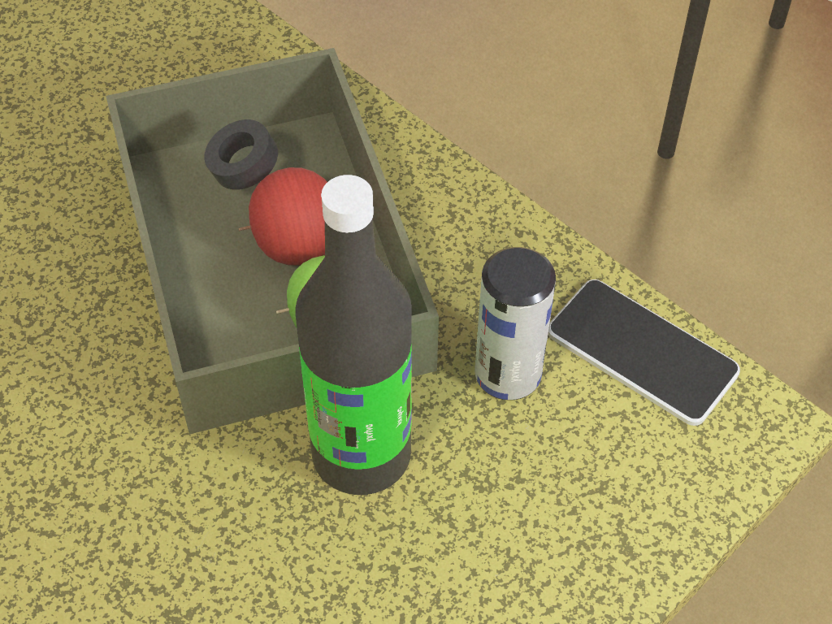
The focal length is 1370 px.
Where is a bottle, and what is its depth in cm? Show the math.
Pixel: (355, 350)
Edge pixels: (297, 334), (411, 334)
Size in pixels = 411 − 297 = 114 px
Real size ≈ 7.4 cm
Depth = focal length × real size ÷ size in pixels = 1370 × 7.4 ÷ 114 = 88.9 cm
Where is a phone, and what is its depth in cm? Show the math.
Pixel: (644, 352)
Edge pixels: (568, 303), (720, 398)
Size in pixels = √((720 − 568)² + (398 − 303)²) = 179 px
Real size ≈ 14.4 cm
Depth = focal length × real size ÷ size in pixels = 1370 × 14.4 ÷ 179 = 110.2 cm
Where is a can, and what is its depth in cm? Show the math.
Pixel: (513, 322)
Edge pixels: (479, 320), (548, 326)
Size in pixels = √((548 − 479)² + (326 − 320)²) = 69 px
Real size ≈ 5.1 cm
Depth = focal length × real size ÷ size in pixels = 1370 × 5.1 ÷ 69 = 101.3 cm
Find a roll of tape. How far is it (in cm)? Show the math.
Pixel: (249, 166)
Edge pixels: (212, 173), (270, 135)
Size in pixels = √((270 − 212)² + (173 − 135)²) = 69 px
Real size ≈ 5.6 cm
Depth = focal length × real size ÷ size in pixels = 1370 × 5.6 ÷ 69 = 111.2 cm
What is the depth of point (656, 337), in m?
1.096
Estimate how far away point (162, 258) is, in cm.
114.6
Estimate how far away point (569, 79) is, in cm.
232.3
